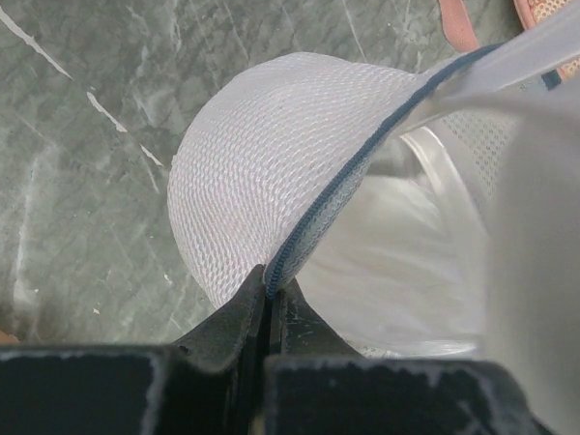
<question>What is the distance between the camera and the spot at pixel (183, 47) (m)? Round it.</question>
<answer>approximately 0.25 metres</answer>
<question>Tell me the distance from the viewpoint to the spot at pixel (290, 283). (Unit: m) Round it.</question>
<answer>approximately 0.12 metres</answer>
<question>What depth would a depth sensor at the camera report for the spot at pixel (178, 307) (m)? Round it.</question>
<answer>approximately 0.27 metres</answer>
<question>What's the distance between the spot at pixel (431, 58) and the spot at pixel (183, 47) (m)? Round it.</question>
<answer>approximately 0.17 metres</answer>
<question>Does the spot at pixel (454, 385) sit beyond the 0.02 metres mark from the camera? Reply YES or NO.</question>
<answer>YES</answer>
